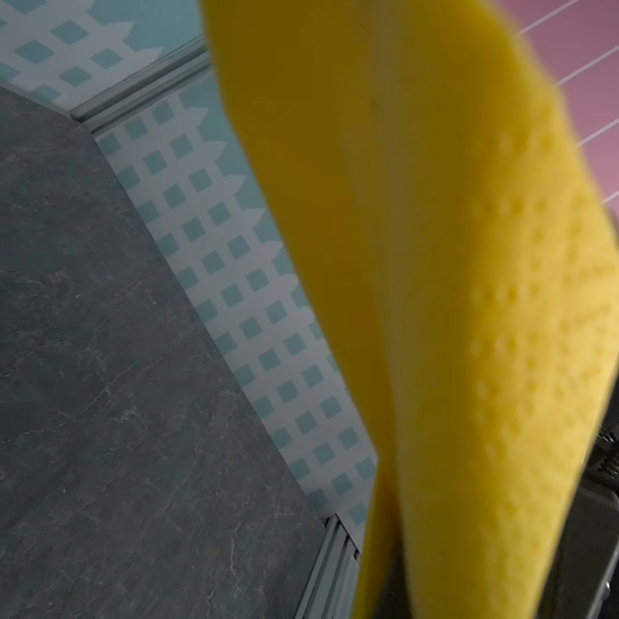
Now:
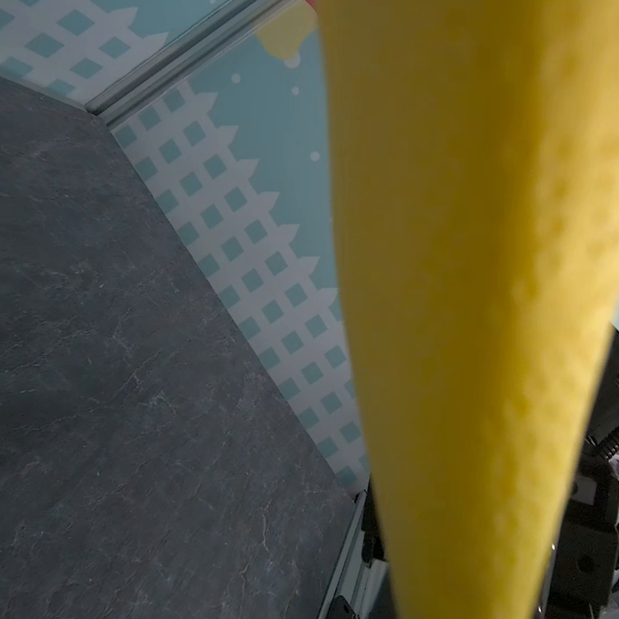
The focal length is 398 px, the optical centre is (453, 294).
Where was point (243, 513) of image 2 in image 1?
[212, 536]
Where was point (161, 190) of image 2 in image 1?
[143, 200]
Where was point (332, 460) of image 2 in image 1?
[303, 482]
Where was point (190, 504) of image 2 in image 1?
[157, 525]
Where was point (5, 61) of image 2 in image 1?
out of view
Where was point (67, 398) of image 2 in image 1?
[36, 410]
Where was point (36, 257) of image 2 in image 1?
[12, 264]
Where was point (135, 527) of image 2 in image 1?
[100, 548]
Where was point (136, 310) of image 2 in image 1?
[112, 322]
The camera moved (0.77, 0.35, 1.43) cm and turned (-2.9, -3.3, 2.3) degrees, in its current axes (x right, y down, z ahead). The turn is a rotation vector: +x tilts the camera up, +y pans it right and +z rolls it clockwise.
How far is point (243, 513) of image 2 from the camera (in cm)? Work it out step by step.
Match in image 1: (212, 536)
Lens distortion: small, but non-square pixels can throw off triangulation
Depth ≈ 44.5 cm
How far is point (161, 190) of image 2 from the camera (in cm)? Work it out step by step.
Match in image 1: (143, 200)
Lens distortion: small, but non-square pixels can throw off triangulation
Depth ≈ 66.8 cm
